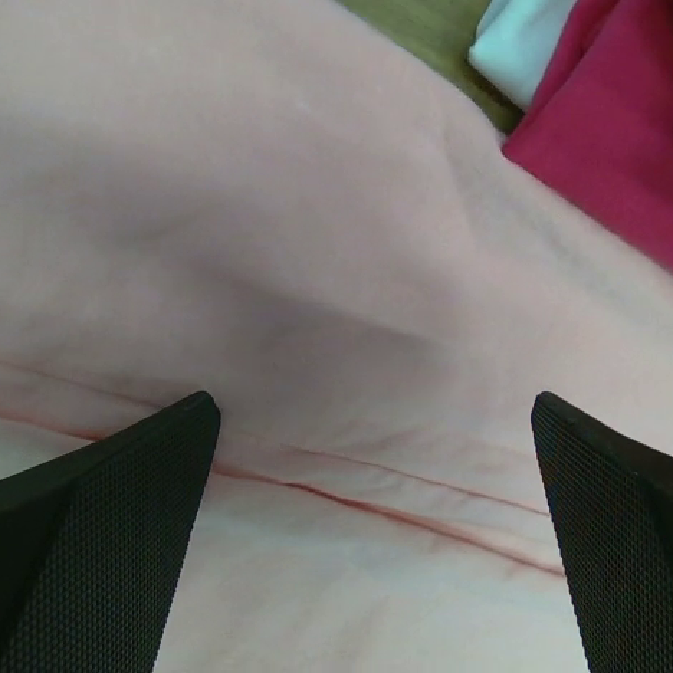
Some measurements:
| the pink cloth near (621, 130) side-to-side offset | 6.5 cm to the right |
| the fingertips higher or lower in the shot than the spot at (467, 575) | higher |
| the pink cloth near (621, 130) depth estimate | 14.5 cm |
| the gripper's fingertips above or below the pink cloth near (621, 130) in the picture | below |
